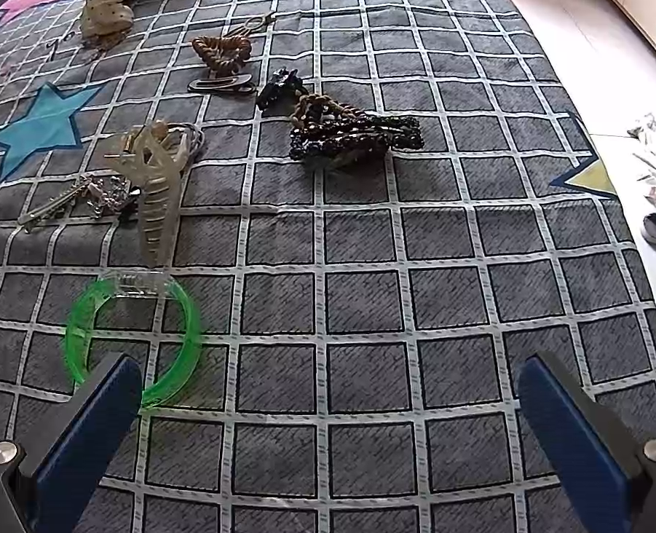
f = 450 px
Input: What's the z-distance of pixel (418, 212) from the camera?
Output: 24.7 cm, roughly.
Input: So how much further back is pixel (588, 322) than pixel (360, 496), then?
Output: Something like 2.8 cm.
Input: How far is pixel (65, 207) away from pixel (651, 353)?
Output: That's roughly 37.0 cm.
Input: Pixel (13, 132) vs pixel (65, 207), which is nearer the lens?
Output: The closer one is pixel (65, 207).
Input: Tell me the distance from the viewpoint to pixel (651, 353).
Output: 18.7 cm or so.
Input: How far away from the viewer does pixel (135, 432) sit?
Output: I'd say 19.4 cm.
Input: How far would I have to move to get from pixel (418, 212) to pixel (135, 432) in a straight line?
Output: About 19.0 cm.
